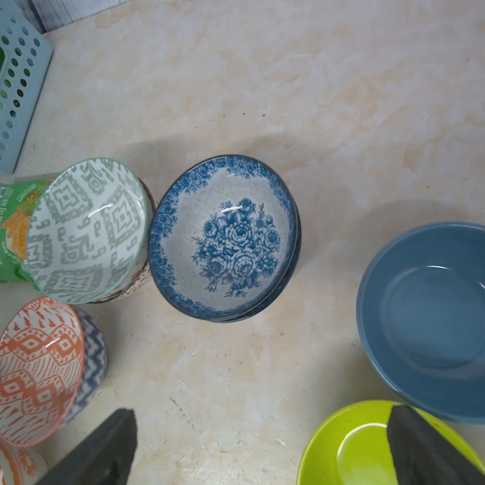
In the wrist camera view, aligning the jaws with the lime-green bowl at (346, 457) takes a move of 2.5 inches to the right and 5.0 inches down.
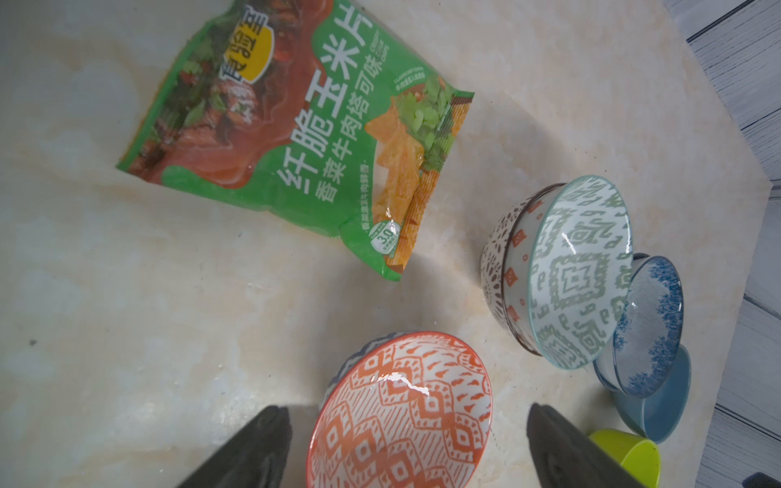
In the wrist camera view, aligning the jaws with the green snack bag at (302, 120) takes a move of 1.8 inches to the left and 3.3 inches up.
